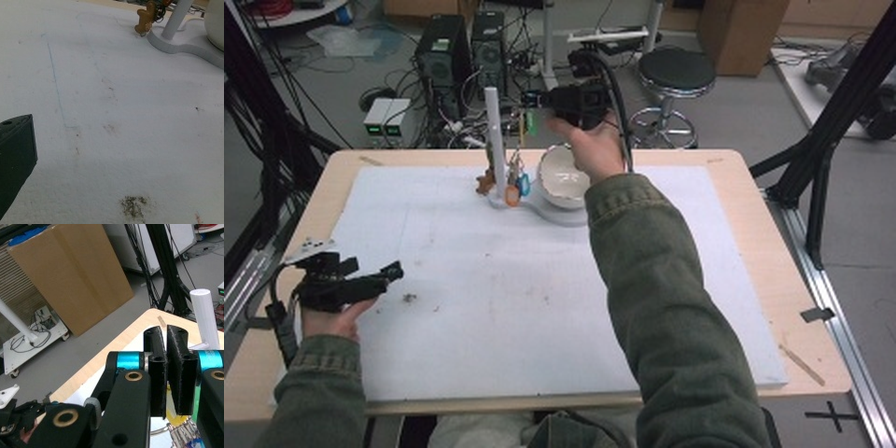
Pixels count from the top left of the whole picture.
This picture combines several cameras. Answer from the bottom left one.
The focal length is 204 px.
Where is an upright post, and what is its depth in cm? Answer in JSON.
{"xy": [204, 317], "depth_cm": 20.3}
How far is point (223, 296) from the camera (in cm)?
146.8
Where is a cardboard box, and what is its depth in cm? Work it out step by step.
Position in the image: (71, 275)
Opposite edges: (41, 293), (109, 243)
Size in the image = sqrt((109 - 41)^2 + (293 - 243)^2) = 84 px
Real size: about 69.5 cm
Depth = focal length * real size / size in the image = 204 * 69.5 / 84 = 168.8 cm
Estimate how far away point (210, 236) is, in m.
2.483
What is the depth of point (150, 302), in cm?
129.0
